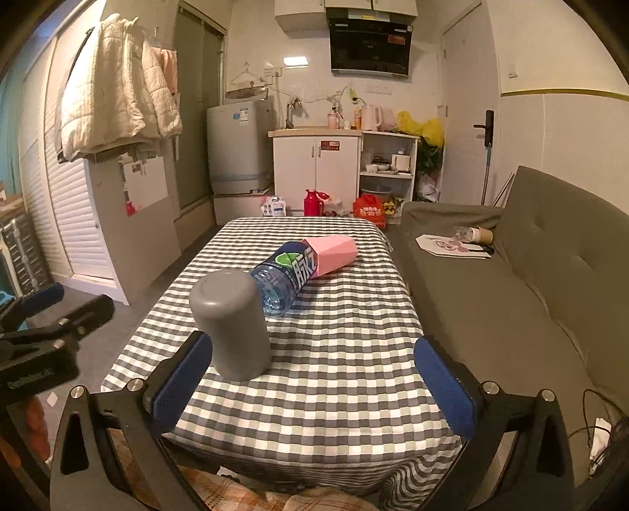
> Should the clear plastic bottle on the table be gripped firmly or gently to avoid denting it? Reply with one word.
Gently
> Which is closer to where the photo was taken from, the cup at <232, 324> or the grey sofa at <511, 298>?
the cup
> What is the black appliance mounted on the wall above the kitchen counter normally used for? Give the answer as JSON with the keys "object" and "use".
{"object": "range hood", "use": "drawing away smoke, steam and smells while cooking"}
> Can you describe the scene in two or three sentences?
This is a small living space with a cloth-covered table in the middle and a long padded seat along the right side. A few containers sit on the table, and at the back there is a kitchen area with white cabinets and a range hood. A pale quilted jacket hangs on the left.
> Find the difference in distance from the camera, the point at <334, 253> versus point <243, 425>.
approximately 20 cm
